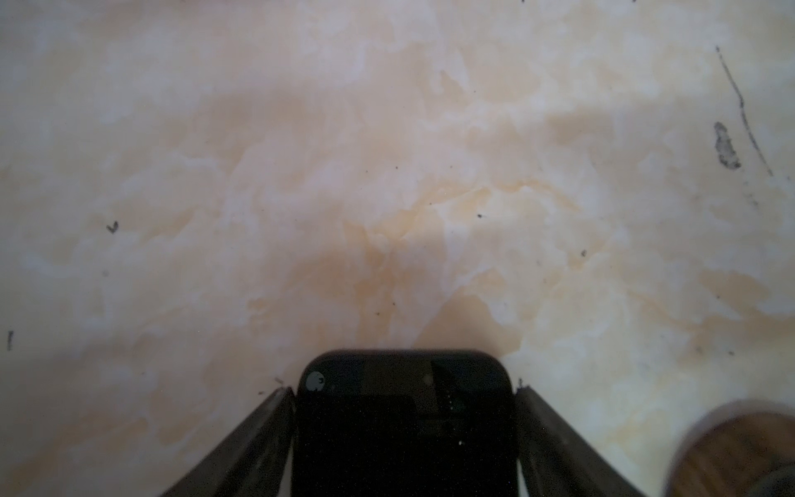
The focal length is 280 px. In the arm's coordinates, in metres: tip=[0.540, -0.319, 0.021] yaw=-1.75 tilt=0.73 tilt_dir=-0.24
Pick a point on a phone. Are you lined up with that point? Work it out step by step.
Phone: pixel (407, 418)
Going straight down, the gripper lands at: (401, 407)
Gap right in the picture ≈ 0.002 m
Gap up in the picture ≈ -0.003 m
Picture right, in the arm's axes = (cos(yaw), sin(yaw)) = (cos(-1.75), sin(-1.75)) = (-0.178, -0.984)
Picture up, in the arm's axes = (-sin(yaw), cos(yaw)) = (0.984, -0.178)
Move = gap right × picture right + gap up × picture up = 0.002 × (-0.178, -0.984) + (-0.003) × (0.984, -0.178) = (-0.003, -0.001) m
New position = tip + move = (0.540, -0.319) + (-0.003, -0.001) = (0.537, -0.320) m
Distance to move = √((-0.003)² + (-0.001)²) = 0.003 m
Lined up (within 0.02 m)? 0.003 < 0.02, so yes
